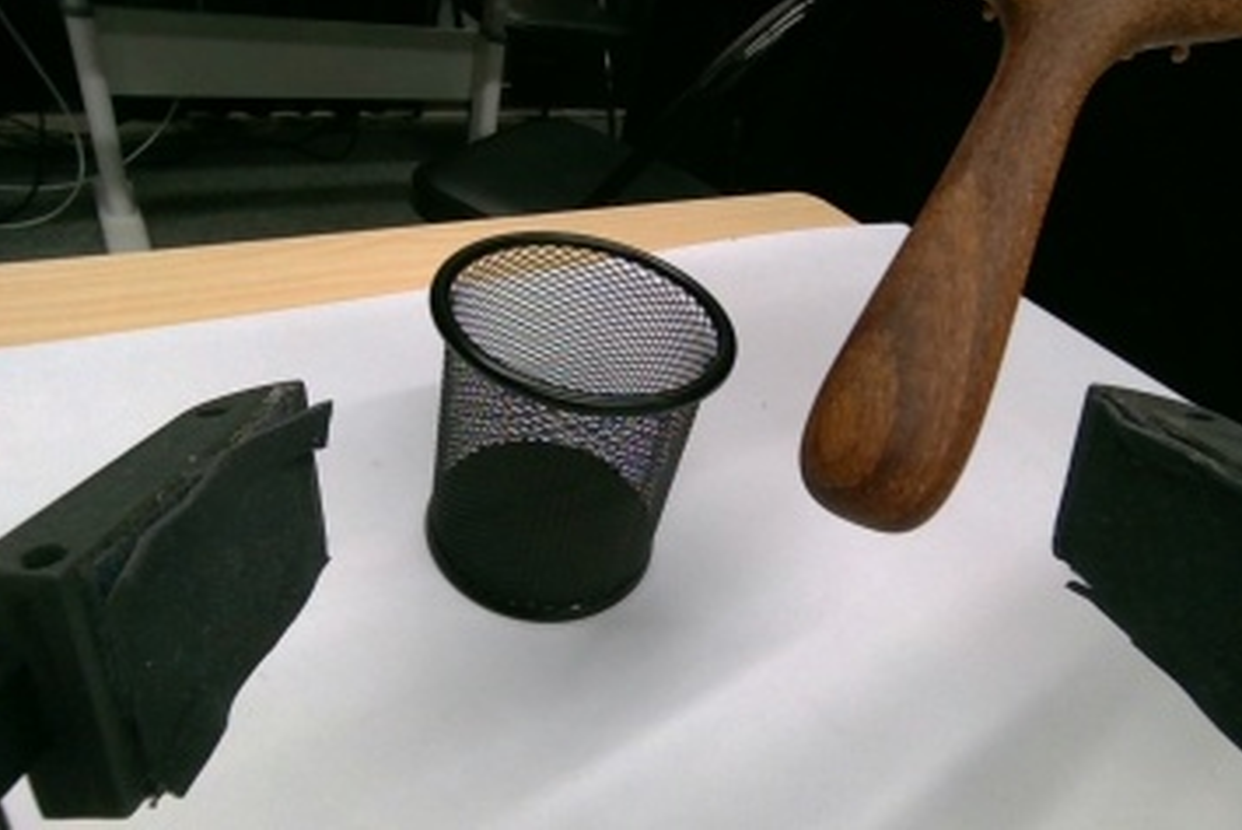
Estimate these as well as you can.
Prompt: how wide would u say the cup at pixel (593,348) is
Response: The cup at pixel (593,348) is approximately 7.3 cm in width.

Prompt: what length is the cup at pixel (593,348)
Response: In the real world, the longest dimension of the cup at pixel (593,348) is about 12.7 cm.

